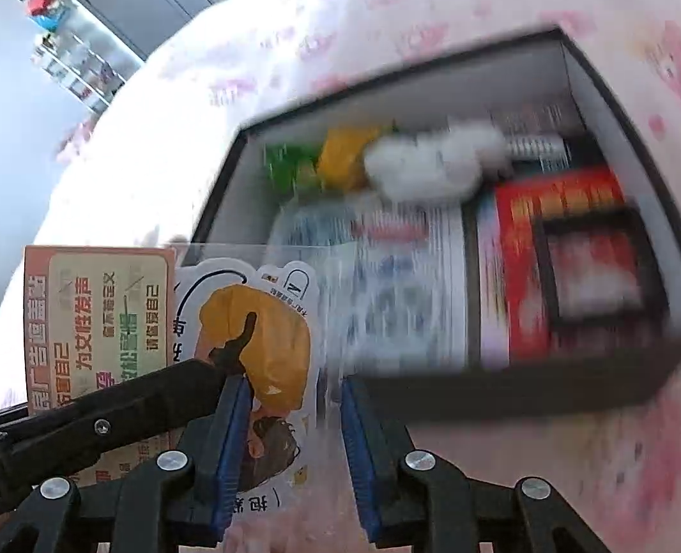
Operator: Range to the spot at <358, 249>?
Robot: approximately 11.3 in
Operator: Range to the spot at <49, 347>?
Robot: approximately 4.5 in
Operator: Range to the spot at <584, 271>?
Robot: approximately 7.8 in
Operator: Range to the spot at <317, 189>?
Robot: approximately 12.8 in
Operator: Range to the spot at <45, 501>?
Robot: approximately 2.1 in
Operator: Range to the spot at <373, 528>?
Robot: approximately 2.9 in
